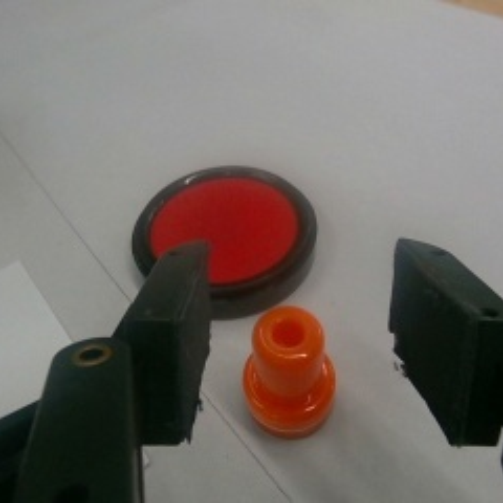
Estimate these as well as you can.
* **the small orange bottle grip opening:** 1.0 in
* **depth at the small orange bottle:** 4.5 in
